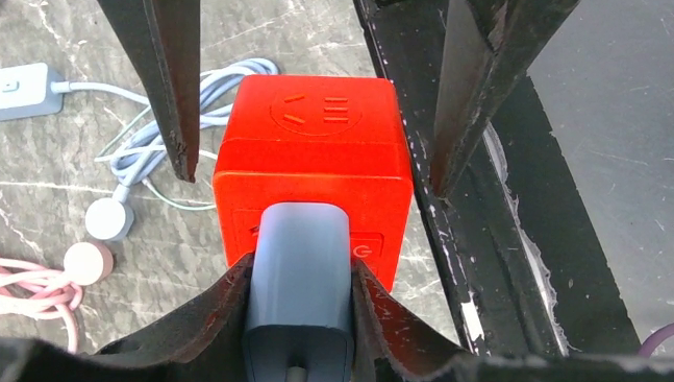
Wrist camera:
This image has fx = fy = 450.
Input: Farther one, point (86, 165) or point (232, 221)?
Output: point (86, 165)
Input: Which one's further back, point (326, 367) or point (410, 339)?
Output: point (326, 367)
Input: Please report the distance between the lens and point (668, 268). Measure in inches.
Output: 14 inches
Input: Work out how far point (45, 219) is from the camera's viewpoint. Measure in inches.
Output: 17 inches
Input: How distant is point (410, 339) from point (45, 219)? Measure in inches.
Output: 18 inches
